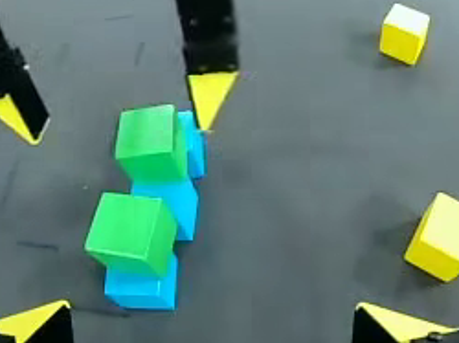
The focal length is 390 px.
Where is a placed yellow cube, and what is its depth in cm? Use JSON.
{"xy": [406, 26], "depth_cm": 23.7}
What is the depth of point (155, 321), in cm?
19.8
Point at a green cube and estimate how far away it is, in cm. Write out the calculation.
Position in the image: (149, 142)
Edges: (151, 107), (151, 182)
Span in pixels = 182 − 107 = 75 px
Real span ≈ 3.9 cm
Distance from the camera = focal length × real span / span in pixels = 390 × 3.9 / 75 = 20.3 cm
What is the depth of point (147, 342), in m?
0.193
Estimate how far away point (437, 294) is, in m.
0.174
